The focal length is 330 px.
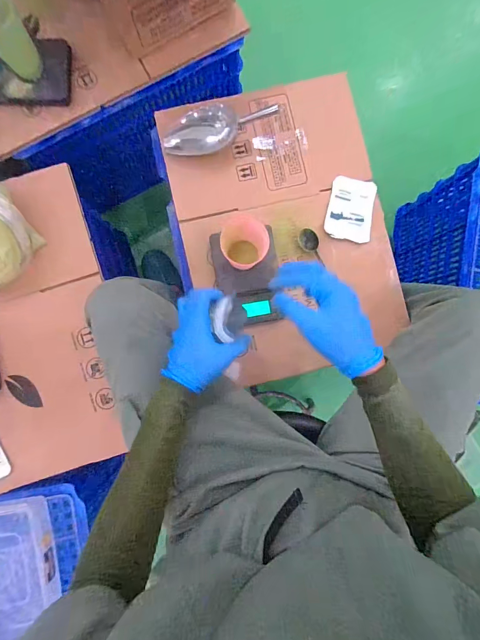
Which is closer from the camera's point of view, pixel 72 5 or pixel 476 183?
pixel 72 5

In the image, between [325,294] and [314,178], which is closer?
[325,294]

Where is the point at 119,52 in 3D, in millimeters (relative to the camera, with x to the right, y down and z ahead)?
(-244, -542, 668)

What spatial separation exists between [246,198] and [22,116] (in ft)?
1.636

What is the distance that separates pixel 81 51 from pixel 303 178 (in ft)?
1.704

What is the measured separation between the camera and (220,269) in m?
0.655

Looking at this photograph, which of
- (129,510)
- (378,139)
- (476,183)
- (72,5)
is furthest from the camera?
(378,139)

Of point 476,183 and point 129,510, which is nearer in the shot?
point 129,510

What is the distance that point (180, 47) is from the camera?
2.266 ft

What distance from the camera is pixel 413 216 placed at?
96.7 cm

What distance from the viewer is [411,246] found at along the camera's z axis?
0.971 metres

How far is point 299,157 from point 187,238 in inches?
11.48

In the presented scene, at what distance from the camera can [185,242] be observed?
0.681 m

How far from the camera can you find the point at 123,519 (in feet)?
1.287

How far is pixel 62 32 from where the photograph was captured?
652 millimetres

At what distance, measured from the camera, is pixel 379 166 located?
1.154 metres

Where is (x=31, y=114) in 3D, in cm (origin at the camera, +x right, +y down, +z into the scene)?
(-43.6, -43.0, 69.1)

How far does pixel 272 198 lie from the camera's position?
2.243 ft

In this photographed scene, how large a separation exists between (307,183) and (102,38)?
50.0 cm

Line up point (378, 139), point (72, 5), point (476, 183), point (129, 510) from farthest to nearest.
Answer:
point (378, 139) > point (476, 183) > point (72, 5) > point (129, 510)

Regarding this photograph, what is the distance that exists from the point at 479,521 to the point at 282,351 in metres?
0.396

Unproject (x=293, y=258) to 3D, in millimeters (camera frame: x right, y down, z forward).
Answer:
(110, -128, 681)

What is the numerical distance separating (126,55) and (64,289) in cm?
56.9
